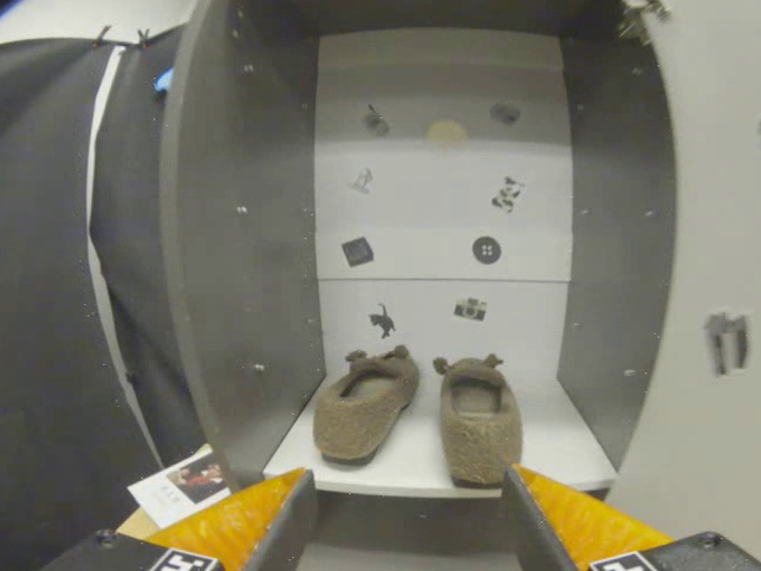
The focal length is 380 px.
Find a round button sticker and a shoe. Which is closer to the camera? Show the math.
Round button sticker: at (486, 248), depth ≈ 48.0 cm
Shoe: at (475, 455), depth ≈ 28.4 cm
Depths: 28.4 < 48.0
Answer: shoe
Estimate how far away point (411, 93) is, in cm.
42.8
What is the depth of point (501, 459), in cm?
28.1
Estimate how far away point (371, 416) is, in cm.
32.9
